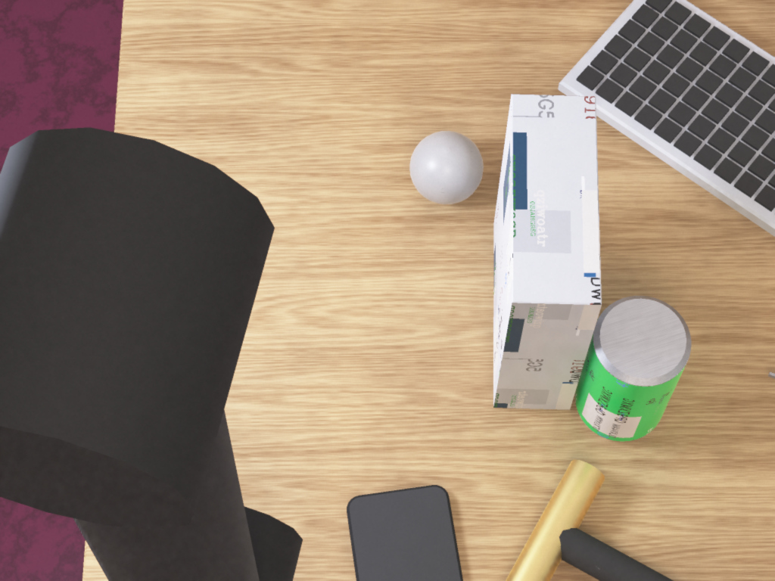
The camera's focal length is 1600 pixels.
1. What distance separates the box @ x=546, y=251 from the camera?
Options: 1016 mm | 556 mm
1016 mm
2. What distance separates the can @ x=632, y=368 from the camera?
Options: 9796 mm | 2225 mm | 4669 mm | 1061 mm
1061 mm
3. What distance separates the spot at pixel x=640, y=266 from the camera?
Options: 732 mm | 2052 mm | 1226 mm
1226 mm
